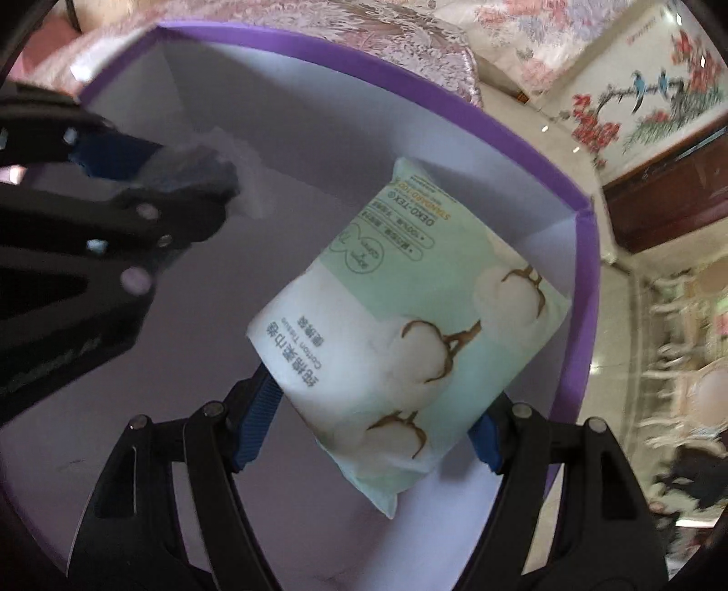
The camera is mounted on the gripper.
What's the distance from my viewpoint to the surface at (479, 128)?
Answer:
96 mm.
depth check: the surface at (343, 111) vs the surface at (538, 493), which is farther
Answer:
The surface at (343, 111).
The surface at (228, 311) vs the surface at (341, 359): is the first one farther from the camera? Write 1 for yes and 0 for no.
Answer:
1
